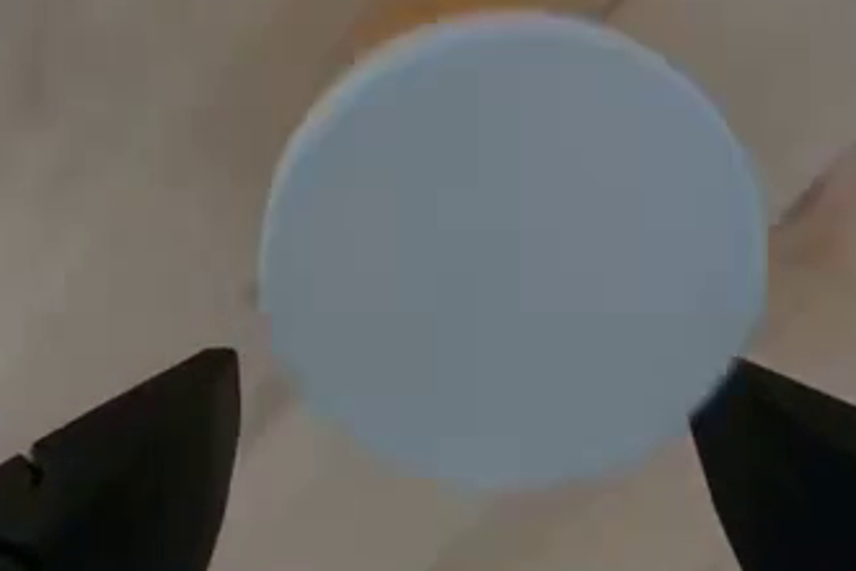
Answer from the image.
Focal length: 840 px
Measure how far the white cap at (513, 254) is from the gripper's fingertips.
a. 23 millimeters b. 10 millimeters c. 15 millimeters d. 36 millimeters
d.

